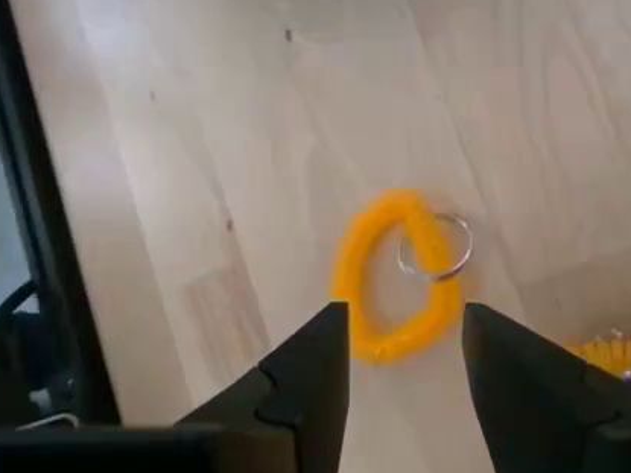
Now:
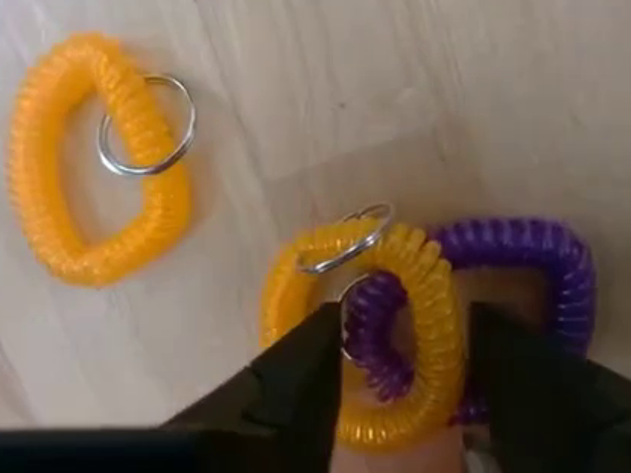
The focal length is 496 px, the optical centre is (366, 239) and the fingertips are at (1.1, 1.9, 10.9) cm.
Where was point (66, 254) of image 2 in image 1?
[360, 340]
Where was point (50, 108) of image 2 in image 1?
[364, 238]
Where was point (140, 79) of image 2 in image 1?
[433, 217]
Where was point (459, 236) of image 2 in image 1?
out of view
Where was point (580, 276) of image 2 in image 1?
out of view
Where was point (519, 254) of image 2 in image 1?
out of view
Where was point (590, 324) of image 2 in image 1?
out of view
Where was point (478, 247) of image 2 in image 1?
out of view
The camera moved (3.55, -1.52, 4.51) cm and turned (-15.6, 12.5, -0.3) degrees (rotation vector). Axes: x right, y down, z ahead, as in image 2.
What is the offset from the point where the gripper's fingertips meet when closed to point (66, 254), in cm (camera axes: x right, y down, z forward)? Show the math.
Same point in image 1: (360, 340)
Lens distortion: small
Without the rotation = (360, 340) rotated by (15.6, -12.5, 0.3) degrees = (250, 204)
Shift in x = 250 - 66 = 184 px
Pixels from centre = 250 - 366 = -116 px
Depth = (focal length * move right - pixels from centre * move ahead) / shift = (496 * 3.55 - (-116) * 4.51) / 184 = (1760.8 - (-523.16)) / 184 = 2283.96 / 184 = 12.4 cm
Right of the camera = (x - centre x) * depth / focal length = (66 - 366) * 12.4 / 496 = -7.5 cm
Down from the camera = (y - centre y) * depth / focal length = (254 - 239) * 12.4 / 496 = 0.4 cm
From the fingertips = (right, down, depth) - fingertips = (-7.5, 0.4, 12.4) - (1.1, 1.9, 10.9) = (-8.6, -1.5, 1.5) cm
Would closing now pinch that exact spot? no
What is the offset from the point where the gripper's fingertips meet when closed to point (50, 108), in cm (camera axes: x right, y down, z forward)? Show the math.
Same point in image 1: (364, 238)
Lens distortion: small
Without the rotation = (364, 238) rotated by (15.6, -12.5, 0.3) degrees = (251, 97)
Shift in x = 251 - 50 = 201 px
Pixels from centre = 251 - 366 = -115 px
Depth = (focal length * move right - pixels from centre * move ahead) / shift = (496 * 3.55 - (-115) * 4.51) / 201 = (1760.8 - (-518.65)) / 201 = 2279.45 / 201 = 11.3 cm
Right of the camera = (x - centre x) * depth / focal length = (50 - 366) * 11.3 / 496 = -7.2 cm
Down from the camera = (y - centre y) * depth / focal length = (108 - 239) * 11.3 / 496 = -3.0 cm
From the fingertips = (right, down, depth) - fingertips = (-7.2, -3.0, 11.3) - (1.1, 1.9, 10.9) = (-8.3, -4.9, 0.4) cm
Would closing now pinch that exact spot? no
